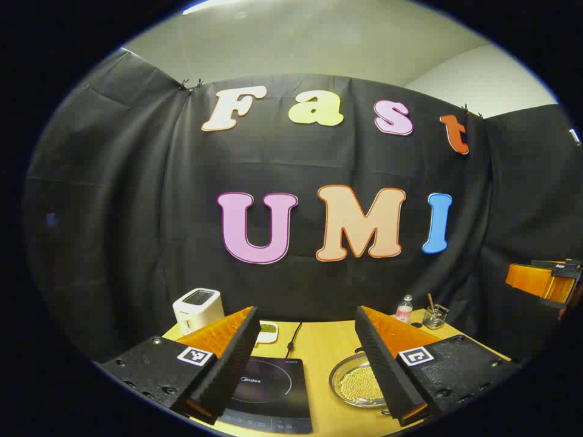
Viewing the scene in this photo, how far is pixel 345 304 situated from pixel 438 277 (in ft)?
1.462

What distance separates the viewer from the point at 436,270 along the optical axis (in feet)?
2.093

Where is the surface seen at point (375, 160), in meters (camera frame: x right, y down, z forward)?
(0.316, -0.254, 0.659)

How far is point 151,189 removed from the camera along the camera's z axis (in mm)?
667

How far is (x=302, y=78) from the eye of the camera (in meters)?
0.684

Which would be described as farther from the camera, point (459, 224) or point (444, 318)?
point (459, 224)

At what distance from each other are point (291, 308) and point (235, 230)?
405mm

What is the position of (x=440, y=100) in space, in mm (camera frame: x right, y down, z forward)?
(801, -764, 628)

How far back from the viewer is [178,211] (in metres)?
0.714

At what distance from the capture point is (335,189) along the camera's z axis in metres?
0.661

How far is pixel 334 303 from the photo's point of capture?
68.6 cm

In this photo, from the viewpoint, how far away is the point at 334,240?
664 mm

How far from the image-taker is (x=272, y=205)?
0.683m

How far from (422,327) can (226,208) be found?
0.961 metres

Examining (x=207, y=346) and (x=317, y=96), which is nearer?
(x=207, y=346)

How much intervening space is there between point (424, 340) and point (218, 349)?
11.5 cm

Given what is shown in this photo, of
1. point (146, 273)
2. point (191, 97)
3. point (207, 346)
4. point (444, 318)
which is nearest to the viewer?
point (207, 346)

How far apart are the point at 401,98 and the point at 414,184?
20.36 inches

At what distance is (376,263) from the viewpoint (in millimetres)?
666

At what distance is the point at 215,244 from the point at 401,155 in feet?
2.757

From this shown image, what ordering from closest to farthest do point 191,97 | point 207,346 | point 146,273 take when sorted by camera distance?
point 207,346, point 146,273, point 191,97

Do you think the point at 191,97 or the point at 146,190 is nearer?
the point at 146,190

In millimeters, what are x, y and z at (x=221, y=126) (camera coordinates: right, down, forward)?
(-306, -445, 708)
